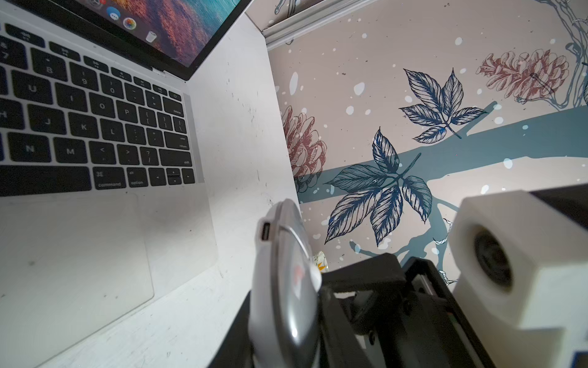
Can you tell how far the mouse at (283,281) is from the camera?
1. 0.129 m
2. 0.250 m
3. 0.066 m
3.
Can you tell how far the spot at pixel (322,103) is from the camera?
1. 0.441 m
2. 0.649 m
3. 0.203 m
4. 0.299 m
2.
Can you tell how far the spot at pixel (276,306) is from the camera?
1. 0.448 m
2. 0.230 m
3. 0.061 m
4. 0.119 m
3.
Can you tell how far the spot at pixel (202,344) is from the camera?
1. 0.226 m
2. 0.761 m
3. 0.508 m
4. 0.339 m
1.
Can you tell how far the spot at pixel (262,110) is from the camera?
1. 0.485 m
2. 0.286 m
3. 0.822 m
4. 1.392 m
1.
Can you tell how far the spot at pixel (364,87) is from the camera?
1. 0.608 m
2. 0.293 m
1.
